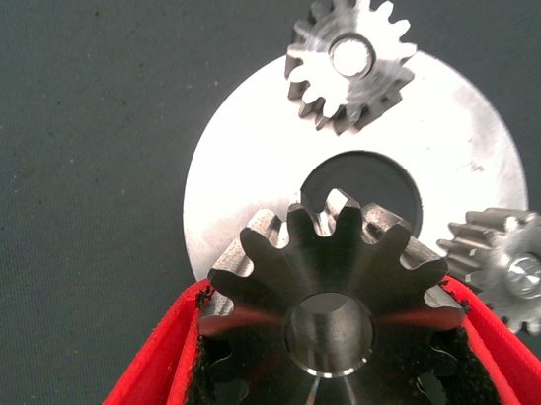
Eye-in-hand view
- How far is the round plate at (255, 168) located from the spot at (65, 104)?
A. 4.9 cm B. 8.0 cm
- B
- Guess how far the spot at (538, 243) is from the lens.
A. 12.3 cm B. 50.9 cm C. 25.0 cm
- A
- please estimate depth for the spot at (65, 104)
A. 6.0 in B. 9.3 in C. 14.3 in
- A
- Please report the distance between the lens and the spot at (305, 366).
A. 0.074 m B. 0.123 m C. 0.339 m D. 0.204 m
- A
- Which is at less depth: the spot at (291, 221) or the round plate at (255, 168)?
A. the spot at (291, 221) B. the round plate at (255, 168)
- A
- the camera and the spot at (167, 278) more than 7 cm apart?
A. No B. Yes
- B
